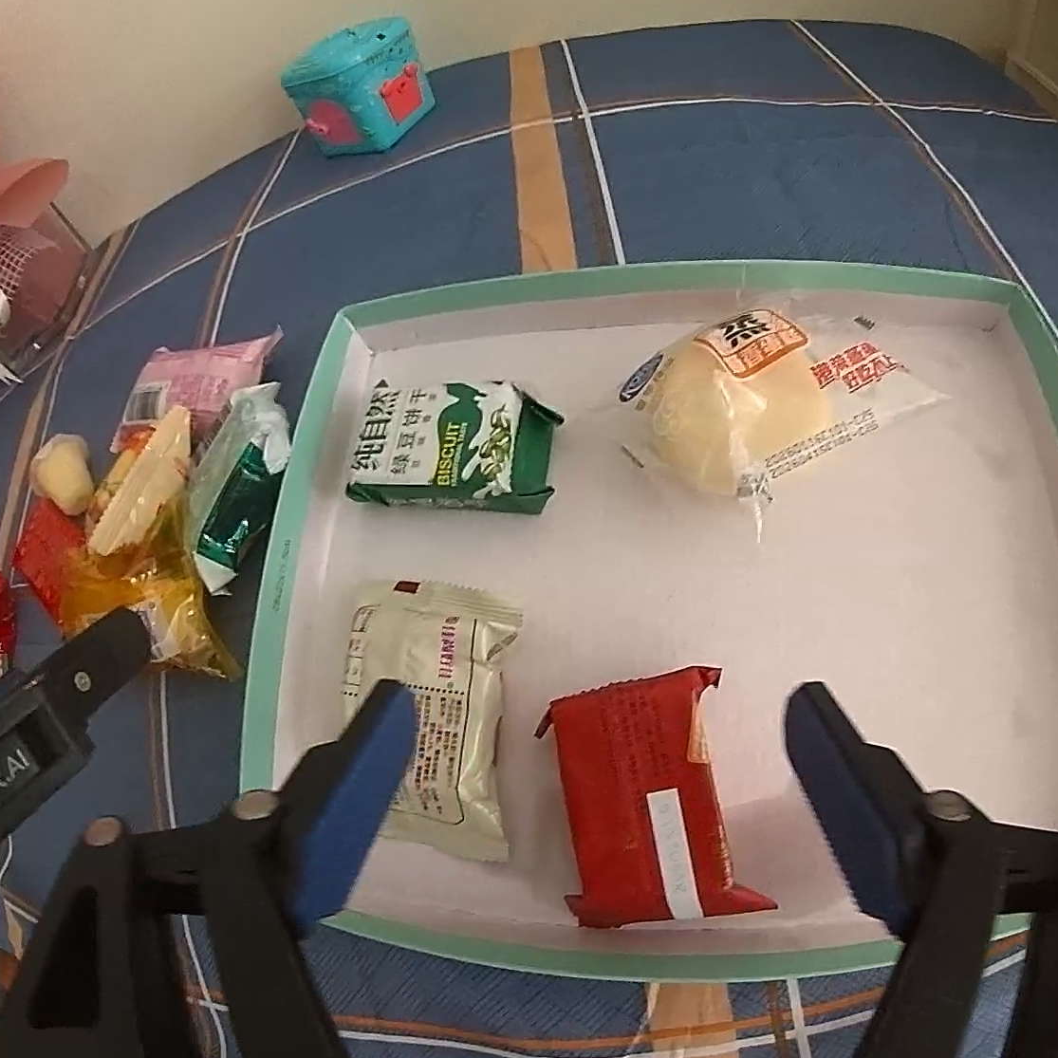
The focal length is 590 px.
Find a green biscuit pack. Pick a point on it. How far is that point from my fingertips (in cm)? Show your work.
Where the fingertips would meet: at (599, 688), depth ≈ 12.9 cm
Green biscuit pack: at (454, 444), depth ≈ 18.7 cm
Ahead = object depth − fingertip depth = 18.7 − 12.9 = 5.8 cm
Right of the fingertips ≈ -4.7 cm
Down from the fingertips ≈ -6.4 cm
Total distance = √(ahead² + right² + down²) = √(5.8² + (-4.7)² + (-6.4)²) = 9.8 cm
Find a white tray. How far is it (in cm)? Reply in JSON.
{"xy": [940, 568], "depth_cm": 17.5}
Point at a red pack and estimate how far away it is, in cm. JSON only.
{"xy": [634, 765], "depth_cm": 14.5}
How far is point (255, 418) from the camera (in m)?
0.194
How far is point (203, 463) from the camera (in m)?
0.202
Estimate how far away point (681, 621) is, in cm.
18.2
